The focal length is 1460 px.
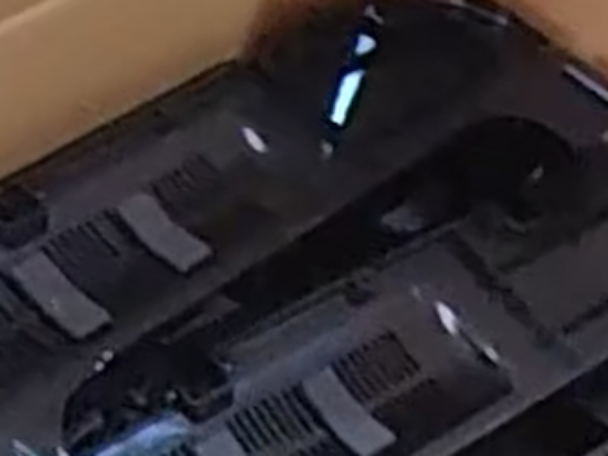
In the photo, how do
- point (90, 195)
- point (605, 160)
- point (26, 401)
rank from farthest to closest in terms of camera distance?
point (605, 160)
point (90, 195)
point (26, 401)

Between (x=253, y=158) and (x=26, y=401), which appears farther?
(x=253, y=158)

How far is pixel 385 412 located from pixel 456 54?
23.2 cm

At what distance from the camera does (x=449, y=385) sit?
0.783 meters

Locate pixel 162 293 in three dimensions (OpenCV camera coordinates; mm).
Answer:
(-72, 34, 744)

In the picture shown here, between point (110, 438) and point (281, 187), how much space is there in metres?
0.165

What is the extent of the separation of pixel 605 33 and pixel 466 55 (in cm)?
10.3

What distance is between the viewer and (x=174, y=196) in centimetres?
77.5

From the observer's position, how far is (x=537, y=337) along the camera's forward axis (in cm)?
80.3

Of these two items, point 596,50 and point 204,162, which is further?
point 596,50

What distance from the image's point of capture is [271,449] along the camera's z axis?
734mm

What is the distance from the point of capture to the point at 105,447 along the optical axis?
0.708 metres

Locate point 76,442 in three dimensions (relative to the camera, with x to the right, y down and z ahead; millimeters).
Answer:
(-110, 103, 701)

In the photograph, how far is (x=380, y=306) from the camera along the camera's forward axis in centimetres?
79.3

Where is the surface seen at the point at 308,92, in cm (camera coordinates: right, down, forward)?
(0.3, -7.9, 85.0)

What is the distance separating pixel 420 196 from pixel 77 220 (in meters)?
0.245

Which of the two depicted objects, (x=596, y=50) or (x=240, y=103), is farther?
(x=596, y=50)

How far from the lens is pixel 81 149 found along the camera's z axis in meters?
0.801

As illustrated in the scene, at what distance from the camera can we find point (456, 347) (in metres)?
0.791

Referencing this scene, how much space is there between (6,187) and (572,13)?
0.381 m

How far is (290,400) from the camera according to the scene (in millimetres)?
752

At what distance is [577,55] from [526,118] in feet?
0.212

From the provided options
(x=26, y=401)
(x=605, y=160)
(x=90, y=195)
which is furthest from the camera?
(x=605, y=160)
